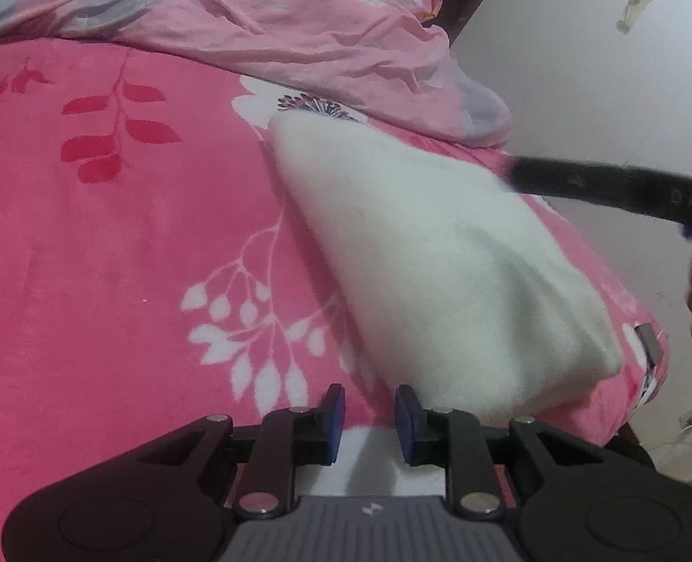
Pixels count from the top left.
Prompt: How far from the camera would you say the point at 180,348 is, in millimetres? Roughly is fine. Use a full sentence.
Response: The point at 180,348 appears at a camera distance of 140mm.

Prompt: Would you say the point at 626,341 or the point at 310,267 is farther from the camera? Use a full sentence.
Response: Of the point at 626,341 and the point at 310,267, the one farther from the camera is the point at 626,341.

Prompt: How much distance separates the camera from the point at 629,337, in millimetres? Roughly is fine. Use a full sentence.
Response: The point at 629,337 is at a depth of 407mm.

